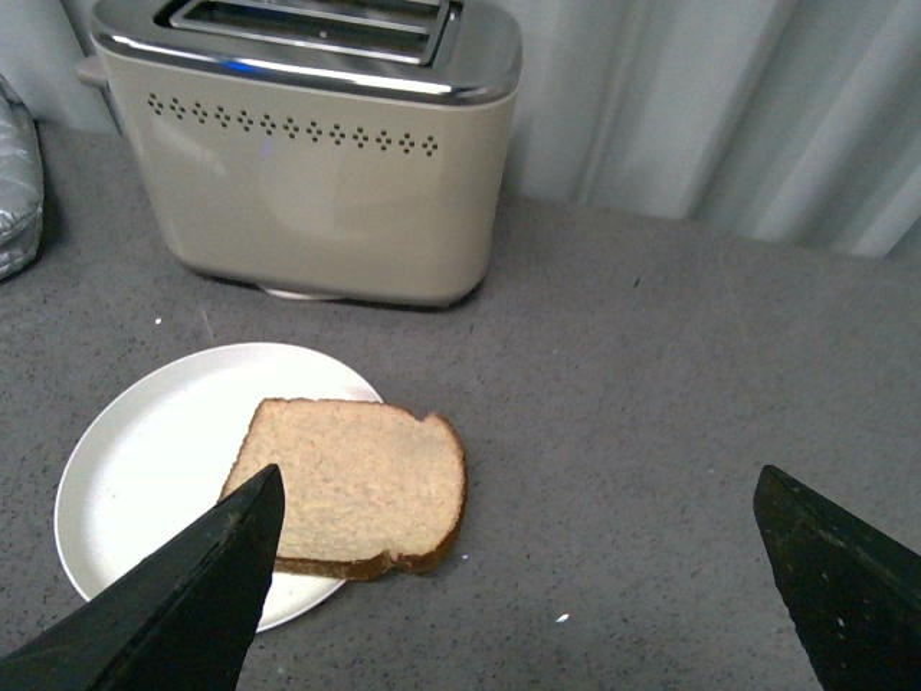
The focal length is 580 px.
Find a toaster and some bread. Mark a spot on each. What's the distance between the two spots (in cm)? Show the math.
Toaster: at (318, 140), depth ≈ 33.3 cm
Bread: at (371, 474), depth ≈ 32.0 cm
Difference across the image ≈ 19.5 cm
Depth difference = 33.3 - 32.0 = 1.3 cm
Distance = √(difference across the image² + depth difference²) = √(19.5² + 1.3²) = 19.5 cm
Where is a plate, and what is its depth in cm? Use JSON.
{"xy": [180, 423], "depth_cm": 36.0}
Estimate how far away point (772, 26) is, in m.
0.45
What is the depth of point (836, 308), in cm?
51.0
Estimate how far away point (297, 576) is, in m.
0.30
